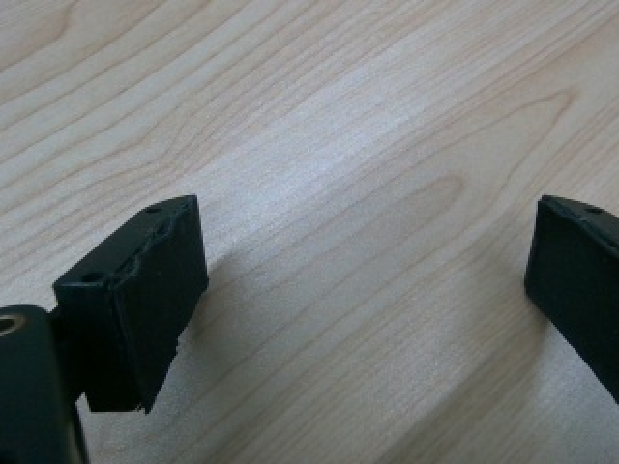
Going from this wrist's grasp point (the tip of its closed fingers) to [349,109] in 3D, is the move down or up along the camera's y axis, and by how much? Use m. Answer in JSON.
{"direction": "up", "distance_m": 0.038}

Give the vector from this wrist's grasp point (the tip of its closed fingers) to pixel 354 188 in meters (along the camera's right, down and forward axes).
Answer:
(-0.005, -0.014, 0.002)

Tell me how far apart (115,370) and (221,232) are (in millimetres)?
48

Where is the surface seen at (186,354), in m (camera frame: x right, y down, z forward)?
(-0.028, 0.028, 0.098)

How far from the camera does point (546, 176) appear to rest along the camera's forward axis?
11.1cm

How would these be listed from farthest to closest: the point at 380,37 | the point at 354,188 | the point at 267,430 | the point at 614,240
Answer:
the point at 380,37 > the point at 354,188 > the point at 267,430 > the point at 614,240

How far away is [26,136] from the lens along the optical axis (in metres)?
0.12

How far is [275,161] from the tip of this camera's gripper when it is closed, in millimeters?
35

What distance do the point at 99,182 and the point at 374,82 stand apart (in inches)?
3.29

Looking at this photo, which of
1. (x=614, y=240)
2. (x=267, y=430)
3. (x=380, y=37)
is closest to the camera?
(x=614, y=240)

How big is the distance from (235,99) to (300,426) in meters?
0.09

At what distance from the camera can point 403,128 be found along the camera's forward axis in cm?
11.9

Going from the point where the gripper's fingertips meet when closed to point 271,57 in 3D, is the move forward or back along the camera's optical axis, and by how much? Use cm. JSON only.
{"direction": "forward", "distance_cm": 2.2}

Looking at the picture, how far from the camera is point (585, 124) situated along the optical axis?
0.12 metres

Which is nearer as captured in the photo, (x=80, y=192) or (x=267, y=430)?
(x=267, y=430)

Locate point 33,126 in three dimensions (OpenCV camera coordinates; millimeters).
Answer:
(-79, -31, 127)

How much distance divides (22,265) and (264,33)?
96 millimetres

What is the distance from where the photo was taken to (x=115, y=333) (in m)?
0.06

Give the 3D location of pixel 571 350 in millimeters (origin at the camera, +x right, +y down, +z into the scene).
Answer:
(61, 28, 93)

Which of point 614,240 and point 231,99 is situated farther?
point 231,99

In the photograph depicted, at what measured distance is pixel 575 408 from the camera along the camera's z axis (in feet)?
0.29

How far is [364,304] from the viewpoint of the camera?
0.10 m

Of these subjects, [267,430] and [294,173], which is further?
[294,173]

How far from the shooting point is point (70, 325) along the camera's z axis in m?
0.07

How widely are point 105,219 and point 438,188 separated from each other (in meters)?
0.09

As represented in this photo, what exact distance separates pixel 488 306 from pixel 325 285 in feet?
0.13

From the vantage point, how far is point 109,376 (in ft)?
0.22
